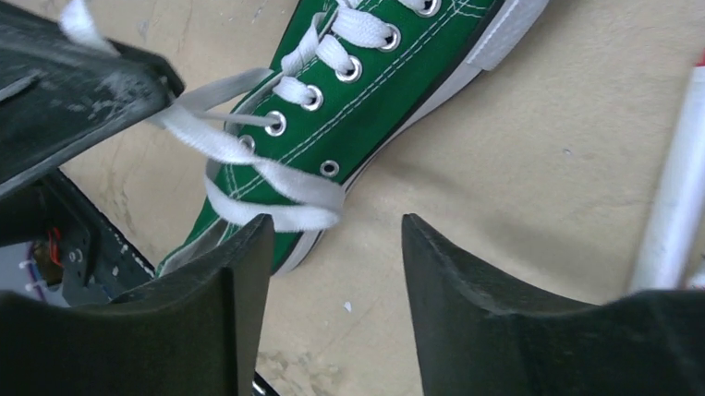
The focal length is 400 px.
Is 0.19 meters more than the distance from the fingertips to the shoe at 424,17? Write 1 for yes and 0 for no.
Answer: 1
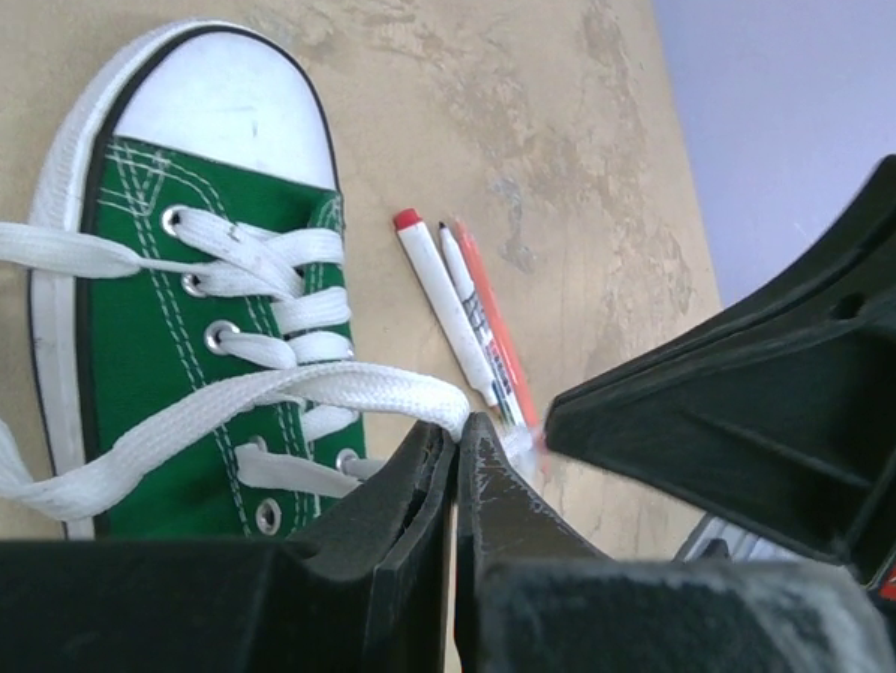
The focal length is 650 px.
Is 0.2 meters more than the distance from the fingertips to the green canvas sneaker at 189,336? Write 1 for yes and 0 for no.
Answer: 1
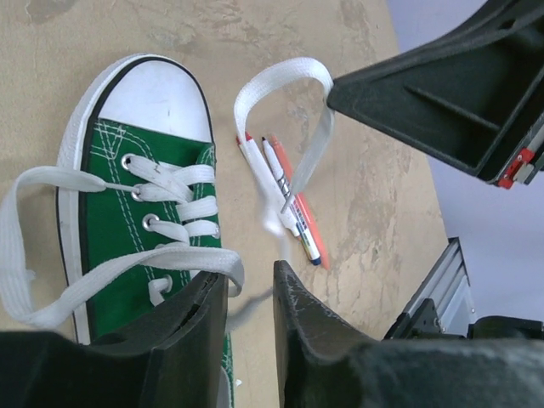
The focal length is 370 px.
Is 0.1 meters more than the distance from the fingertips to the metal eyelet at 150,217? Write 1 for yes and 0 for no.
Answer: 1
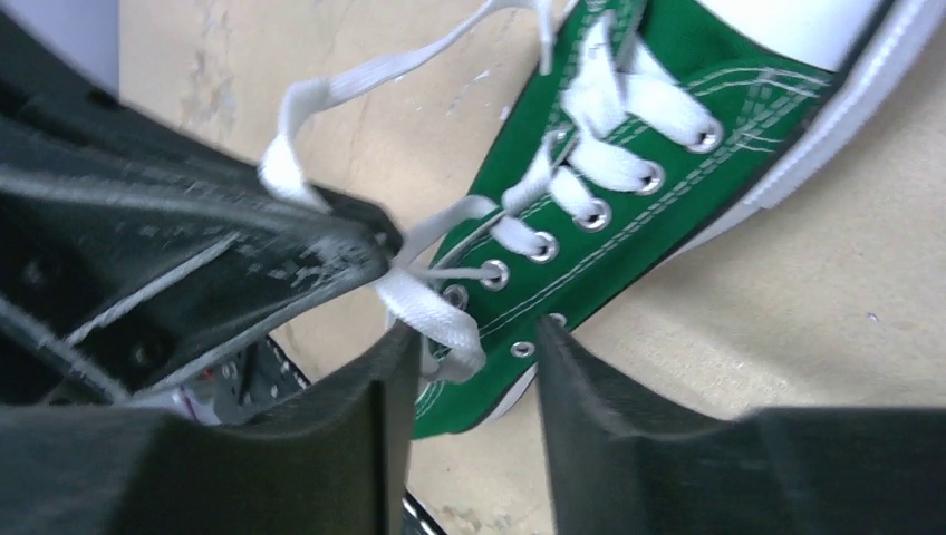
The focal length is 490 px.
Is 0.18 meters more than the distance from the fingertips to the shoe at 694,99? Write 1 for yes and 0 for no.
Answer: 1
